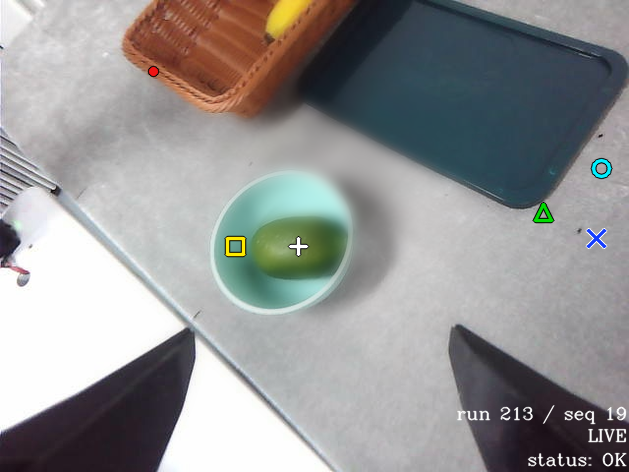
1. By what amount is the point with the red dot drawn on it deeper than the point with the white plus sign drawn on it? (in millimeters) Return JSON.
{"estimate_mm": 102}
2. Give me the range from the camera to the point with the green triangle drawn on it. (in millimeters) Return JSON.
{"estimate_mm": 351}
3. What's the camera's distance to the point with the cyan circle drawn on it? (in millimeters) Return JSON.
{"estimate_mm": 349}
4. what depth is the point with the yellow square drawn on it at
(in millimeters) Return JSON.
{"estimate_mm": 379}
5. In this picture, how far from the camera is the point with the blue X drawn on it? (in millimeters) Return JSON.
{"estimate_mm": 333}
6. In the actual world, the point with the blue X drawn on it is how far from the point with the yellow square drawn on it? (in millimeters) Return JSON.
{"estimate_mm": 283}
